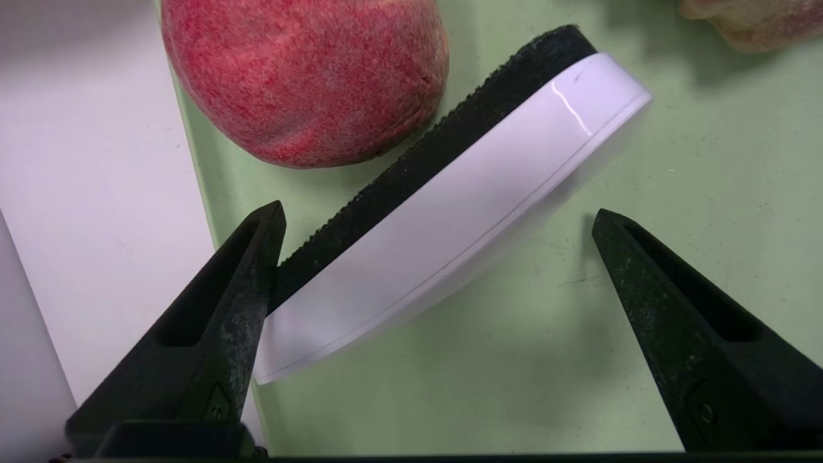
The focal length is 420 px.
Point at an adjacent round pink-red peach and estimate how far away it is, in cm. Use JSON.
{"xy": [306, 73], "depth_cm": 8.2}
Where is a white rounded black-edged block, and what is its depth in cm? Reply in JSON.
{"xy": [451, 219], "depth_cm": 8.8}
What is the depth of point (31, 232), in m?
0.234
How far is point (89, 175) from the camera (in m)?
0.208
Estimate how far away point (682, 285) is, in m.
0.090
